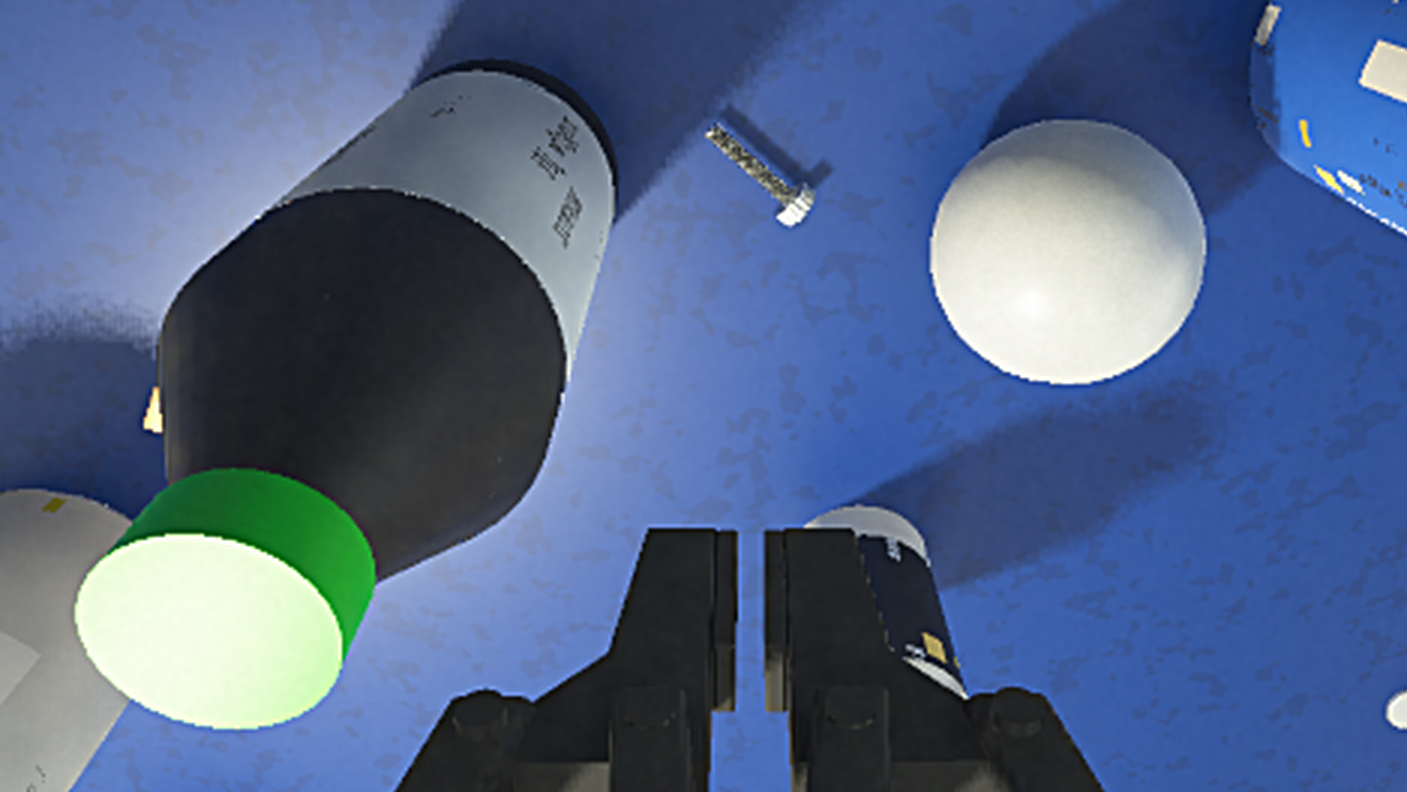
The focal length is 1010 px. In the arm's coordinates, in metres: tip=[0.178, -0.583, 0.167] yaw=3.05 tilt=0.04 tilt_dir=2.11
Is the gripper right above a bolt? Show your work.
Bolt: at (763, 175)
Where the gripper would land: (734, 156)
Offset right in the image ≈ 0.007 m
Offset up in the image ≈ -0.004 m
Image right, in the arm's axes = (cos(yaw), sin(yaw)) = (cos(3.05), sin(3.05)) = (-0.996, 0.091)
Image up, in the arm's axes = (-sin(yaw), cos(yaw)) = (-0.091, -0.996)
Move = offset right × image right + offset up × image up = 0.007 × (-0.996, 0.091) + (-0.004) × (-0.091, -0.996) = (-0.007, 0.005) m
New position = tip + move = (0.178, -0.583) + (-0.007, 0.005) = (0.171, -0.578) m
Distance to move = √((-0.007)² + 0.005²) = 0.009 m
Lined up (within 0.02 m)? 0.009 < 0.02, so yes
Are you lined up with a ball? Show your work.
Ball: at (1069, 250)
Where the gripper would land: (734, 156)
Offset right in the image ≈ 0.074 m
Offset up in the image ≈ -0.004 m
Image right, in the arm's axes = (cos(yaw), sin(yaw)) = (cos(3.05), sin(3.05)) = (-0.996, 0.091)
Image up, in the arm's axes = (-sin(yaw), cos(yaw)) = (-0.091, -0.996)
Move = offset right × image right + offset up × image up = 0.074 × (-0.996, 0.091) + (-0.004) × (-0.091, -0.996) = (-0.073, 0.011) m
New position = tip + move = (0.178, -0.583) + (-0.073, 0.011) = (0.105, -0.572) m
Distance to move = √((-0.073)² + 0.011²) = 0.074 m
Lined up (within 0.02 m)? 0.074 ≥ 0.02, so no
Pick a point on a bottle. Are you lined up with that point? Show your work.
Bottle: at (355, 391)
Where the gripper would land: (734, 156)
Offset right in the image ≈ -0.054 m
Offset up in the image ≈ 0.009 m, ignoring height (the point only appears below the landing spot because of the viewpoint)
Image right, in the arm's axes = (cos(yaw), sin(yaw)) = (cos(3.05), sin(3.05)) = (-0.996, 0.091)
Image up, in the arm's axes = (-sin(yaw), cos(yaw)) = (-0.091, -0.996)
Move = offset right × image right + offset up × image up = -0.054 × (-0.996, 0.091) + 0.009 × (-0.091, -0.996) = (0.053, -0.014) m
New position = tip + move = (0.178, -0.583) + (0.053, -0.014) = (0.231, -0.597) m
Distance to move = √(0.053² + (-0.014)²) = 0.055 m
Lined up (within 0.02 m)? 0.055 ≥ 0.02, so no
